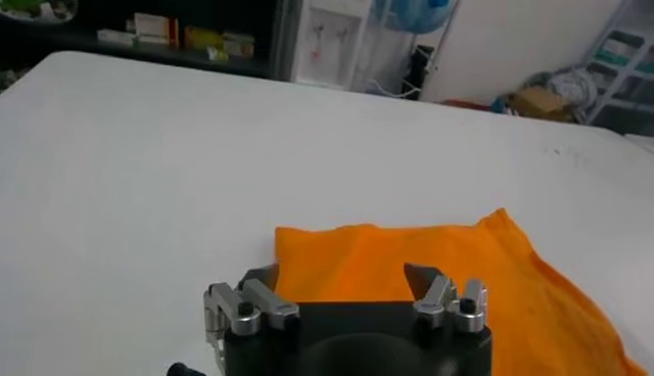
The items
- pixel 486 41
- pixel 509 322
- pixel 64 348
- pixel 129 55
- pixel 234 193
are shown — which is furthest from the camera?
pixel 486 41

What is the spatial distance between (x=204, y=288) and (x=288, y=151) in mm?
217

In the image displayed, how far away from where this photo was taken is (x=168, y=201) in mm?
308

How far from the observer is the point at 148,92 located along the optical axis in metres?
0.461

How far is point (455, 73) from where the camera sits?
7.072ft

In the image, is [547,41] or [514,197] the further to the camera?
[547,41]

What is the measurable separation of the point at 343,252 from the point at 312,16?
1.343m

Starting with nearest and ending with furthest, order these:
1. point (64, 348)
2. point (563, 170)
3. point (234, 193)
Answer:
point (64, 348) → point (234, 193) → point (563, 170)

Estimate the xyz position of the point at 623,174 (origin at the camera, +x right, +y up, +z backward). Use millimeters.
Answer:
(566, 32, -639)

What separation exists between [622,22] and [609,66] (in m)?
0.267

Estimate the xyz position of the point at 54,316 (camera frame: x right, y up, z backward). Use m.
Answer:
(-0.173, -0.079, -0.209)

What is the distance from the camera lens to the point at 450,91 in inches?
87.91

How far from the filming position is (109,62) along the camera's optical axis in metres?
0.503

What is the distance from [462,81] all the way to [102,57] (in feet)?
7.071

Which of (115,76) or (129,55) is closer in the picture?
(115,76)

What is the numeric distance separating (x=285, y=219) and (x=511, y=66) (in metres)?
2.429

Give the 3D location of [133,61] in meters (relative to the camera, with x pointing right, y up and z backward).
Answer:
(-0.310, 0.203, -0.524)

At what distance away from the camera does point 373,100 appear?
635 mm

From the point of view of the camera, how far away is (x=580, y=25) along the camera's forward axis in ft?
7.044

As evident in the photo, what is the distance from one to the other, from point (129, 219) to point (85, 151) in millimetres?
113

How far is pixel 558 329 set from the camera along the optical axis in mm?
290

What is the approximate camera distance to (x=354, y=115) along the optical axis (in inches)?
21.98

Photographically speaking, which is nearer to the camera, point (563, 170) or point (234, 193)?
point (234, 193)
